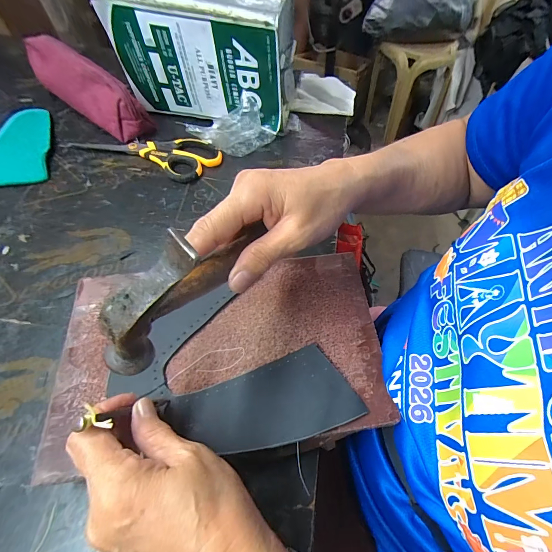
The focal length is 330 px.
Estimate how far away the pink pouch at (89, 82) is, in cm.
49.9
